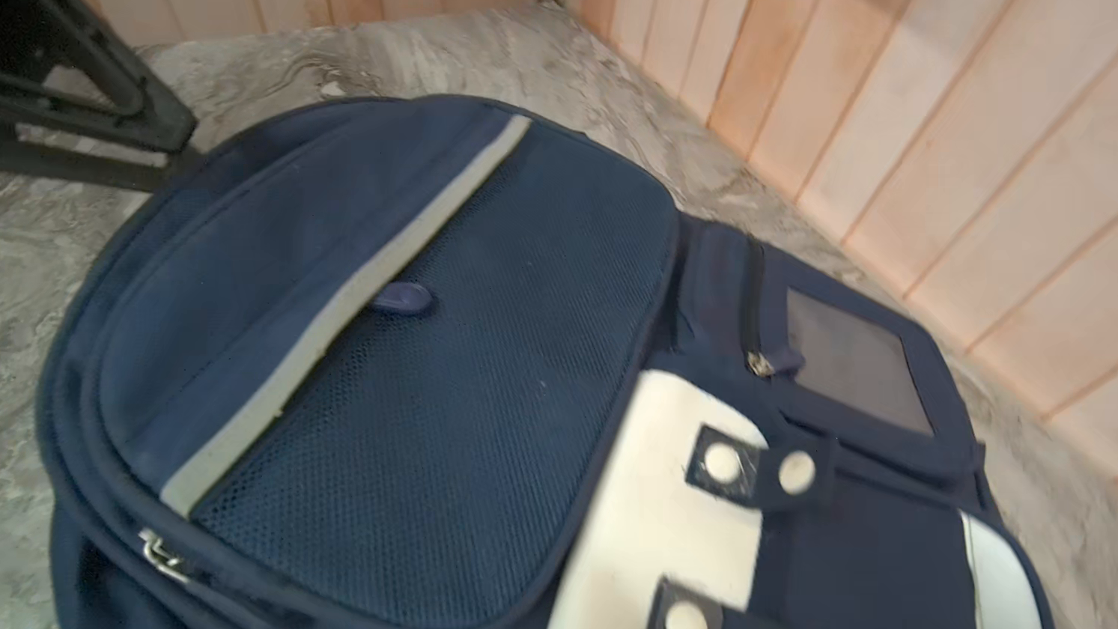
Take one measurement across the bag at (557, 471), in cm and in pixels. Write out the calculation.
Real size: about 37.2 cm
Opposite edges: (49, 471), (982, 471)
Size in the image = 982 - 49 = 933 px
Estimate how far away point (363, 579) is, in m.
0.143
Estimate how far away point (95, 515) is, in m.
0.144
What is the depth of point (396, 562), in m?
0.148
